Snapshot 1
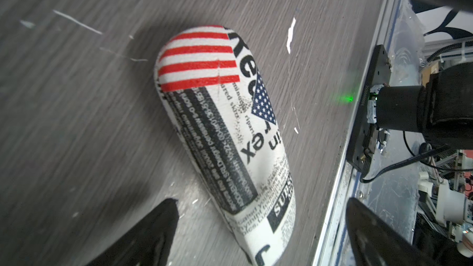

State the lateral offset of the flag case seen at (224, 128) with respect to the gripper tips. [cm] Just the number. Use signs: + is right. -1.6
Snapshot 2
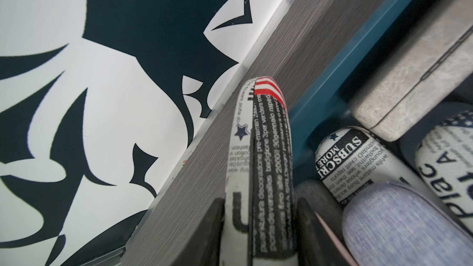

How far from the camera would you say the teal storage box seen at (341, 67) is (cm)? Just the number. 13.9
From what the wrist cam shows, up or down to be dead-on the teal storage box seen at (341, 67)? up
